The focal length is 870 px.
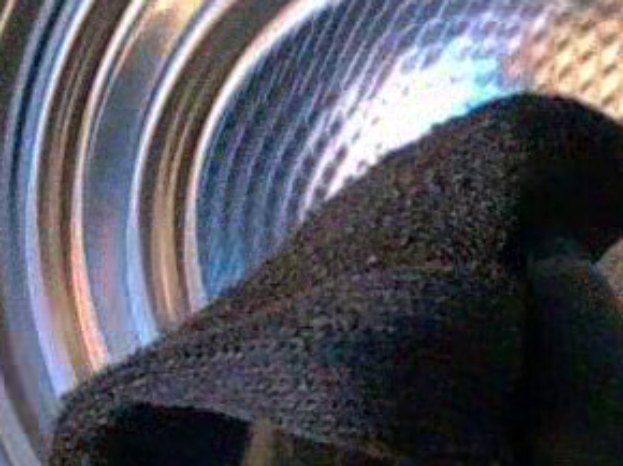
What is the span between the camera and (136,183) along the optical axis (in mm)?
480

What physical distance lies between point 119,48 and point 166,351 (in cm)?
42.1

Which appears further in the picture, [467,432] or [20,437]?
[20,437]

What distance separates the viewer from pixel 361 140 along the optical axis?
46.7 cm

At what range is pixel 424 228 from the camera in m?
0.071

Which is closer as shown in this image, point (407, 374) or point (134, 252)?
point (407, 374)

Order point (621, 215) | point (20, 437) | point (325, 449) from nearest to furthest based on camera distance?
1. point (325, 449)
2. point (621, 215)
3. point (20, 437)

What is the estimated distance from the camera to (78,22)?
0.453 meters

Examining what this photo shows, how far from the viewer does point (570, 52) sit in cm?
42.7

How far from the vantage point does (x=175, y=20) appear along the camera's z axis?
0.463 metres

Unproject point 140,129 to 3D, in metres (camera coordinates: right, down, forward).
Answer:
(-0.093, -0.056, 0.473)

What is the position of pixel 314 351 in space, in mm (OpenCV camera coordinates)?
(0, 8, 61)

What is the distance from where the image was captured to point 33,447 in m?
0.459

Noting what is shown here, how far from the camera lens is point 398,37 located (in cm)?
45.4

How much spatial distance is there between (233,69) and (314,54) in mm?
47

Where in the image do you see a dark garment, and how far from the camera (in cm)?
(443, 458), 5.8 cm
